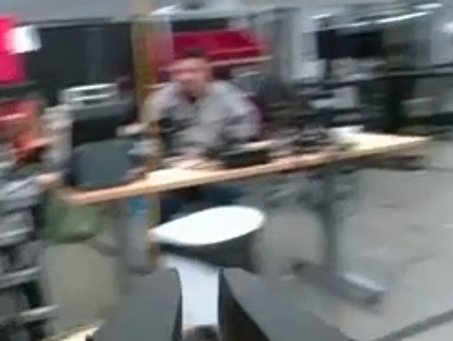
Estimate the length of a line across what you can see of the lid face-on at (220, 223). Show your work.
Real span ≈ 45.9 cm
Opposite edges: (157, 240), (263, 213)
Apparent span = √((263 − 157)² + (240 − 213)²) = 109 px
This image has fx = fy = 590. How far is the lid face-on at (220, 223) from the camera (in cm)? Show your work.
Distance from the camera = focal length × real span / apparent span = 590 × 45.9 / 109 = 248.4 cm
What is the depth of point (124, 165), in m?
2.382
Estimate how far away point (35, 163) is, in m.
2.435
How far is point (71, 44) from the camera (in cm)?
495.6
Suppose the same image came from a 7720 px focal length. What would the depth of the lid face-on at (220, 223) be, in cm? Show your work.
Distance from the camera = focal length × real span / apparent span = 7720 × 45.9 / 109 = 3250.9 cm
